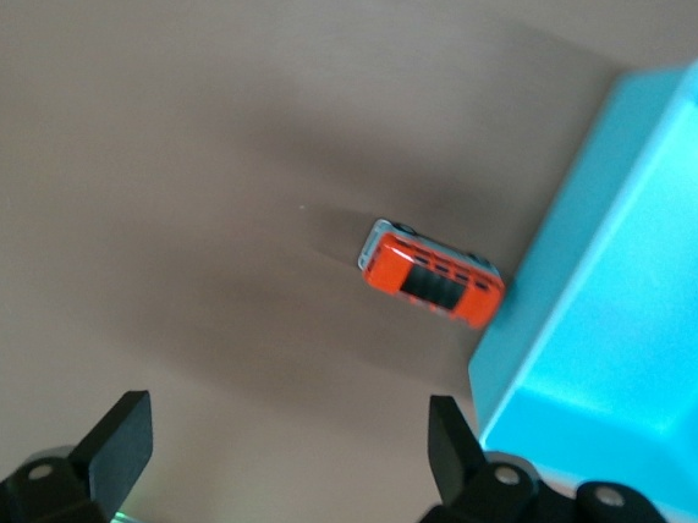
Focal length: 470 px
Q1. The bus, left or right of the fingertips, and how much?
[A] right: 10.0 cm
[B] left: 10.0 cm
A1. A

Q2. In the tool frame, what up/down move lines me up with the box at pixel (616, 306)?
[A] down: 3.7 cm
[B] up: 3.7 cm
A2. A

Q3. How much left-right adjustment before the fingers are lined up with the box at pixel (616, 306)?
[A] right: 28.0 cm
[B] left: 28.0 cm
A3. A

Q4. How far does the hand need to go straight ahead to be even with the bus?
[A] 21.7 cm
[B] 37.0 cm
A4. A

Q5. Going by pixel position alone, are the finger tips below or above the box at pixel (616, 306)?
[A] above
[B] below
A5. B

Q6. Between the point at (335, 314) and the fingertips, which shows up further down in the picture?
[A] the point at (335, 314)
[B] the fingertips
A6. B

